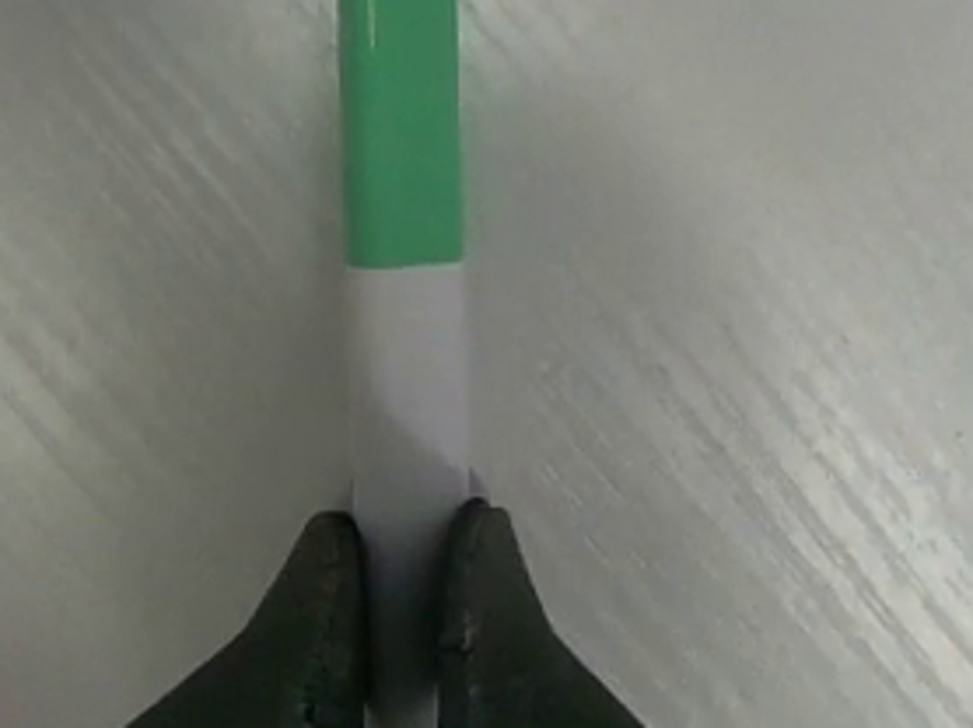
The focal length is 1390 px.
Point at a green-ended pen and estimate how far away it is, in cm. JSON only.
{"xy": [407, 442], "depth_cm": 14.1}
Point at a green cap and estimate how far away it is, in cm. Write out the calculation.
Position in the image: (393, 1)
Endpoints: (344, 113), (456, 109)
Size in the image = sqrt((456 - 344)**2 + (113 - 109)**2) = 112 px
Real size ~ 1.1 cm
Depth = focal length * real size / size in the image = 1390 * 1.1 / 112 = 13.7 cm
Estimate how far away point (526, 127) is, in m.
0.145
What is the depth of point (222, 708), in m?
0.092
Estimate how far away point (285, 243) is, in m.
0.145
